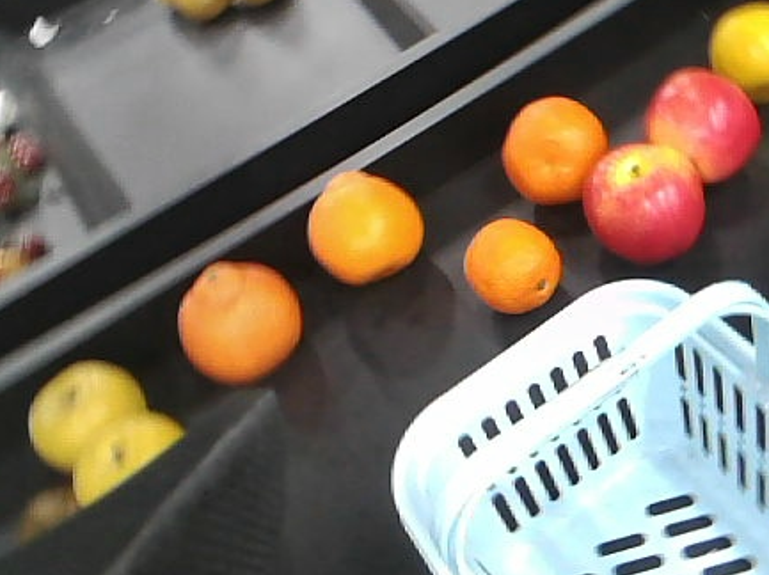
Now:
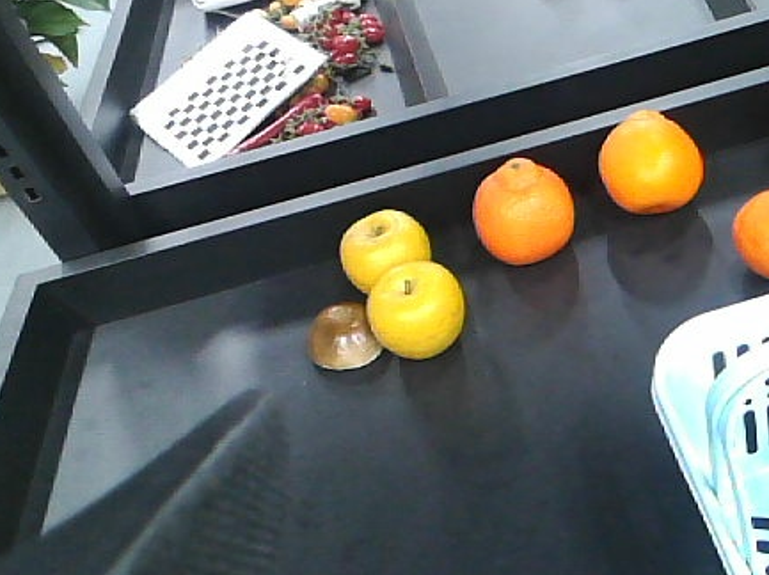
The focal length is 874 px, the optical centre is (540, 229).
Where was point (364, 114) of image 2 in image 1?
[35, 253]
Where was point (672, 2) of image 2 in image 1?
[353, 41]
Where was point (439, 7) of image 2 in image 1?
[102, 108]
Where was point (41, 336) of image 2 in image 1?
out of view
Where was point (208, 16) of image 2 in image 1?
out of view
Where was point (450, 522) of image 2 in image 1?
out of view
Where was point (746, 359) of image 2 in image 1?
[458, 476]
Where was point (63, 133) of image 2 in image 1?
out of view
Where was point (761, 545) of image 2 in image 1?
out of view
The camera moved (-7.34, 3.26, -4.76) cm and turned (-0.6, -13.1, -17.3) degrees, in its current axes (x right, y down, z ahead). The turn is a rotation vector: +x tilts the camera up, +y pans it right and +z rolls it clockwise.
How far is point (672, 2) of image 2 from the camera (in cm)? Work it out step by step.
Match in image 1: (353, 41)
Lens distortion: small
Without the rotation = (353, 41) rotated by (0.6, 13.1, 17.3) degrees = (617, 18)
Shift in x = 617 - 672 = -55 px
Pixels from centre = 617 - 540 = 77 px
Depth = (focal length * move right - pixels from centre * move ahead) / shift = (874 * (-7.34) - 77 * (-4.76)) / (-55) = (-6415.16 - (-366.52)) / (-55) = -6048.64 / (-55) = 110.0 cm
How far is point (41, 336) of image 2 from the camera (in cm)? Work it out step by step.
Match in image 1: out of view, so can't triangulate
Depth by eye ≈ 79.7 cm
